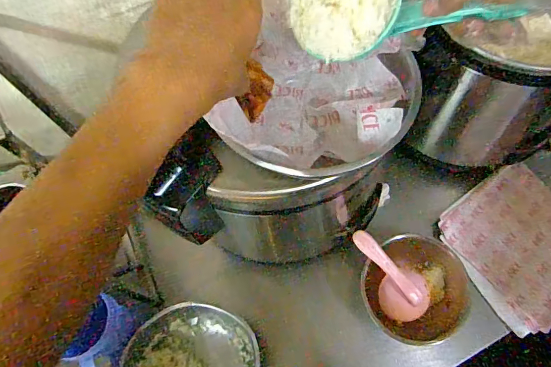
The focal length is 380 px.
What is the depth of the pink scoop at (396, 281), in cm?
67.9
